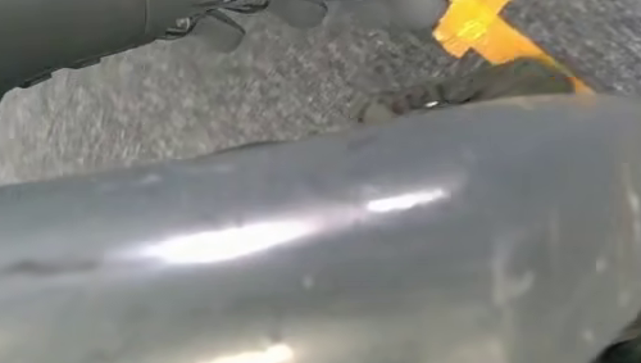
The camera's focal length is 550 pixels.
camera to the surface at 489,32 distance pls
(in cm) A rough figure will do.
54 cm, roughly.

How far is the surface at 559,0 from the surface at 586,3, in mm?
That's roughly 24 mm.

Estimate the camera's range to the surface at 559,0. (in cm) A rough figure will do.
I'd estimate 51 cm.

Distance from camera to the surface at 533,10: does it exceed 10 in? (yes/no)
Yes

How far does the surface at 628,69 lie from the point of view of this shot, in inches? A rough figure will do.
It's 20 in away.

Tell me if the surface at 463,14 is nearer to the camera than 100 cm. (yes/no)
Yes

